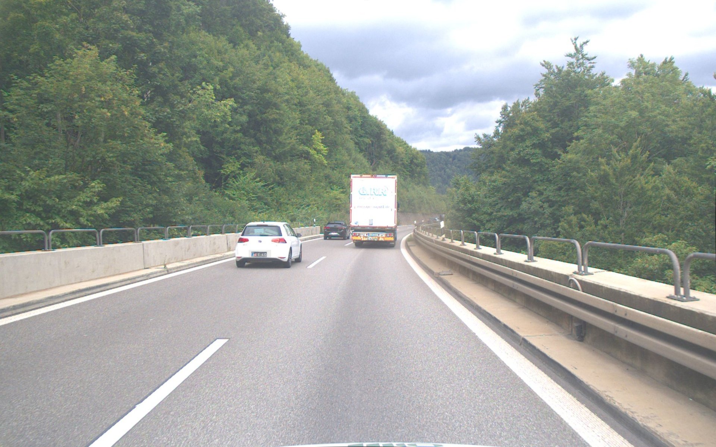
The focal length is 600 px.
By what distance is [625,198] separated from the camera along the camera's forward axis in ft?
82.8

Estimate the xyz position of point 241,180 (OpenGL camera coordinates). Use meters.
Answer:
(-12.88, 3.99, -63.26)

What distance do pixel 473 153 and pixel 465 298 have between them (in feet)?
225

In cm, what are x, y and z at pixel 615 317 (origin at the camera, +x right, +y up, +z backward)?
(257, -95, -614)

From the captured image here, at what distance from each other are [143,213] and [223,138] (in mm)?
42435

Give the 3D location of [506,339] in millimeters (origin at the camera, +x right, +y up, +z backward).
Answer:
(1883, -1499, -7934)

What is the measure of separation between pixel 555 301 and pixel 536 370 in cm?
183

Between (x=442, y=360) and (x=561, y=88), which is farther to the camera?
(x=561, y=88)

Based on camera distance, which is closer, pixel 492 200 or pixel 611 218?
pixel 611 218

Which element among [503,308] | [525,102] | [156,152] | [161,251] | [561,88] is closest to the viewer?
[503,308]

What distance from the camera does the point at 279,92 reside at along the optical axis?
232 ft

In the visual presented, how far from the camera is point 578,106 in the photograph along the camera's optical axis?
5628 cm

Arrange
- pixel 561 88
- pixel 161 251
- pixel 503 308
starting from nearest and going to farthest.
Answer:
pixel 503 308 < pixel 161 251 < pixel 561 88

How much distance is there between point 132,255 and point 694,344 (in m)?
14.3

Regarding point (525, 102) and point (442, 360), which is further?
point (525, 102)

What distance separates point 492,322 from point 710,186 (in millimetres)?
12783

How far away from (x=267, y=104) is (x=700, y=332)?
234 ft

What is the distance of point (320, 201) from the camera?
76.3 meters

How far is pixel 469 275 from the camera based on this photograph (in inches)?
607

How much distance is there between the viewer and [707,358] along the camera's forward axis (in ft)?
14.6

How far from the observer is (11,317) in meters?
9.18

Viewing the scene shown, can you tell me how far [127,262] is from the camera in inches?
618

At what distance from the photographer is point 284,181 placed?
71813mm
